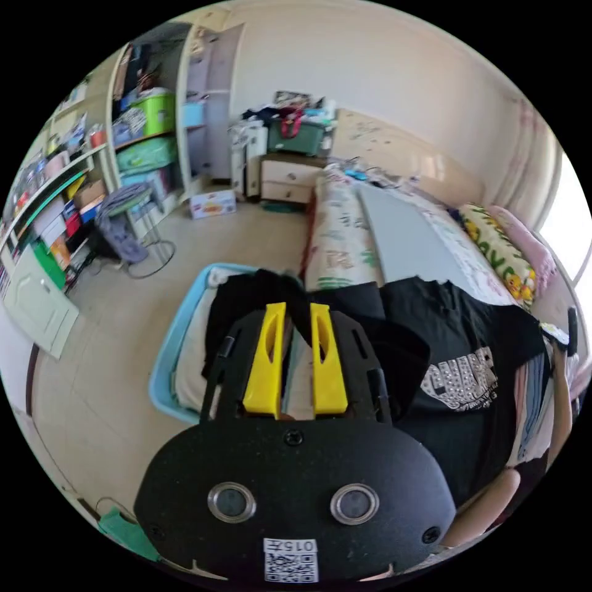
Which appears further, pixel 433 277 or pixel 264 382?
pixel 433 277

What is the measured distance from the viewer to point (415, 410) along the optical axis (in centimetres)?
20.3

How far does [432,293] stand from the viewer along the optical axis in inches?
14.62

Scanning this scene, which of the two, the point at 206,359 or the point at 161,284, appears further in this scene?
the point at 161,284

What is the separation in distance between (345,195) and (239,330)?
0.911 meters

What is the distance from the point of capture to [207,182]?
1.647m

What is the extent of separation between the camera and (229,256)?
3.443 ft

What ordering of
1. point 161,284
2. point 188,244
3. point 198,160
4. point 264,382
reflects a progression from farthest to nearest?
point 198,160 → point 188,244 → point 161,284 → point 264,382

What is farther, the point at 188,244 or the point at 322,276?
the point at 188,244

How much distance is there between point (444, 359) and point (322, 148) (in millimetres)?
1792

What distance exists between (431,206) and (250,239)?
159.0cm

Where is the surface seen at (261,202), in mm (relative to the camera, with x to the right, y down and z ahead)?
(-332, -905, 1413)

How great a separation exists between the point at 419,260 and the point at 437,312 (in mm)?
230

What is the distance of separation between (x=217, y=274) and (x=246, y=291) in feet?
0.511

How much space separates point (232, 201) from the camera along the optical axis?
1.271 meters

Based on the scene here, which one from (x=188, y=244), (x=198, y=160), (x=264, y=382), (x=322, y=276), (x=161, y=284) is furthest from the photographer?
(x=198, y=160)

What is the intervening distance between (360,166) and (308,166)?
0.423 metres

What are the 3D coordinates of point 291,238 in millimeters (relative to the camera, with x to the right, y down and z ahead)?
(-49, -461, 1223)

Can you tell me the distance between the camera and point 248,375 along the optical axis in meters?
0.071

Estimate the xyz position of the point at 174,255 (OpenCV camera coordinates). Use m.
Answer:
(-0.858, -0.319, 0.993)

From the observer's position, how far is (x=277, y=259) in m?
1.081

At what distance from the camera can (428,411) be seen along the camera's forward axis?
0.650 feet

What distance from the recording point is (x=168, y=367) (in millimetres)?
417
